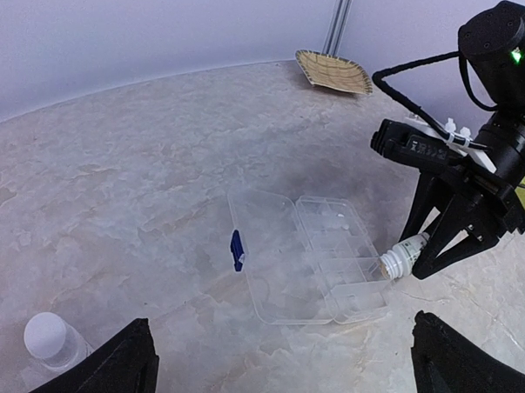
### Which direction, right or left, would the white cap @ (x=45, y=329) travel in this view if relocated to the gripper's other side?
Right

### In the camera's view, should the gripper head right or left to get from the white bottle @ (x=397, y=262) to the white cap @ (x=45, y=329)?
Left

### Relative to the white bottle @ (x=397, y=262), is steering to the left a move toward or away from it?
Away from

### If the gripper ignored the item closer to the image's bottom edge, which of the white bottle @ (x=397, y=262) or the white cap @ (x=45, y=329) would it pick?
The white bottle

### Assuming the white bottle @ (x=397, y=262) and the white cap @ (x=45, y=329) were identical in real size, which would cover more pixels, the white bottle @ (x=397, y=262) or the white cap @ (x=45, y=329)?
The white cap

